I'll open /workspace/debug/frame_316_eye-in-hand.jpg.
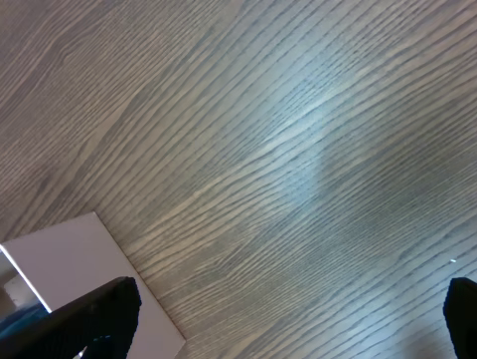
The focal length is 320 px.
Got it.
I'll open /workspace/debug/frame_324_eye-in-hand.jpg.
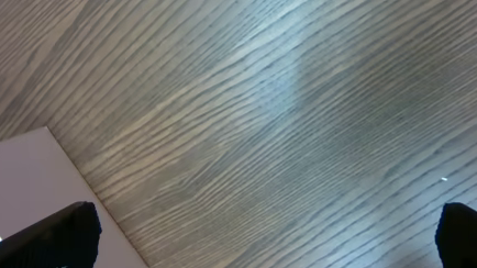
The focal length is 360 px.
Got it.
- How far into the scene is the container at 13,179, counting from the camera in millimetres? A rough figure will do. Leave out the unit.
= 306
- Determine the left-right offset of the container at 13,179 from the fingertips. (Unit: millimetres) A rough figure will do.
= 217 left
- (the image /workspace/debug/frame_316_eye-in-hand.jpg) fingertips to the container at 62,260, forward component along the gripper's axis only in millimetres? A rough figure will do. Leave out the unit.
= 172
